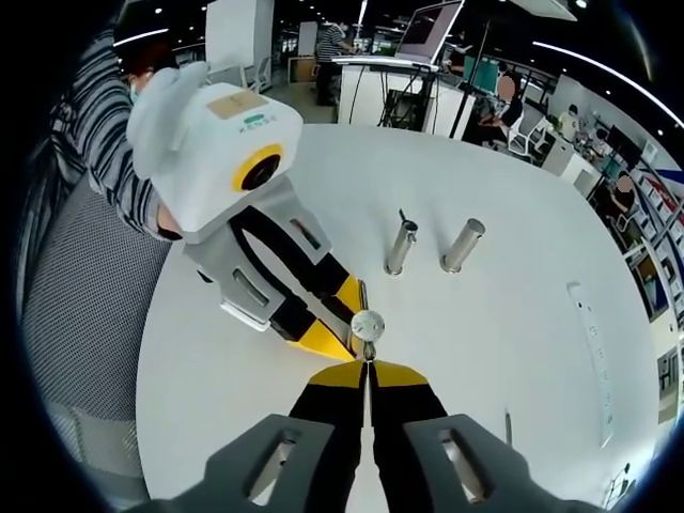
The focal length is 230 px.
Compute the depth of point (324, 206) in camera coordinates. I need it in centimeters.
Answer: 27.3 centimeters
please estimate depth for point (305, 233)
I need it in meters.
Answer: 0.147 meters
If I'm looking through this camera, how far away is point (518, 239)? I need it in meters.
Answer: 0.284 meters
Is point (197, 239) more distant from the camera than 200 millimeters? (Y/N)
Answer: N
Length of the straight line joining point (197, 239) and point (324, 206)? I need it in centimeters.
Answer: 19.2 centimeters
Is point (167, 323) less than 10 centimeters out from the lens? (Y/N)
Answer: N
